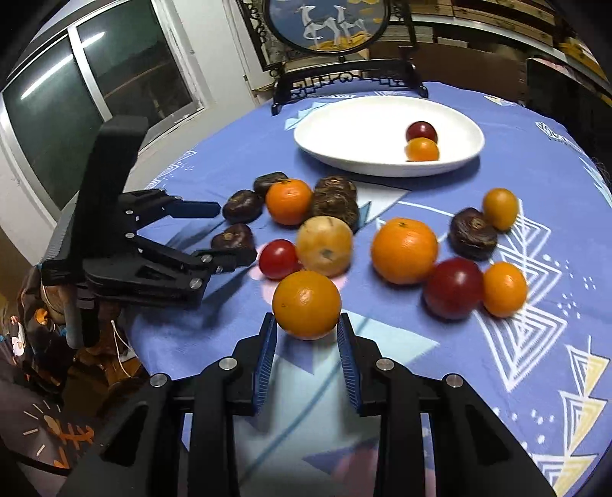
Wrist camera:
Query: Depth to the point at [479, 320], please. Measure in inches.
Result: Depth: 4.8 in.
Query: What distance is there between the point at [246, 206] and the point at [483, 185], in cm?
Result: Just about 25.4 cm.
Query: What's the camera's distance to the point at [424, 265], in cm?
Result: It's 12.8 cm away.
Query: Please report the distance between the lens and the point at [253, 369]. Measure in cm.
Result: The camera is 7.6 cm from the point at [253, 369].
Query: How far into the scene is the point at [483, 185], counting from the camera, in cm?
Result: The point at [483, 185] sits about 19.2 cm away.
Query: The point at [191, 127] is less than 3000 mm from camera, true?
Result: Yep
